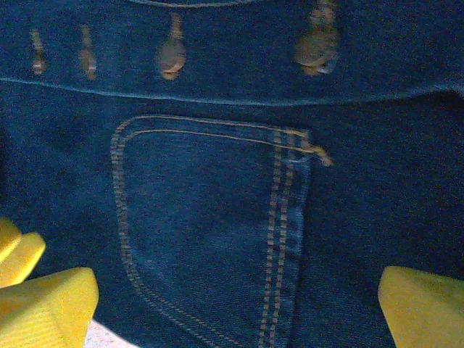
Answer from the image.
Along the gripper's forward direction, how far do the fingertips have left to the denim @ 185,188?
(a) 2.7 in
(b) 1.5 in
a

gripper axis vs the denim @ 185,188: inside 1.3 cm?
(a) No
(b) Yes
a

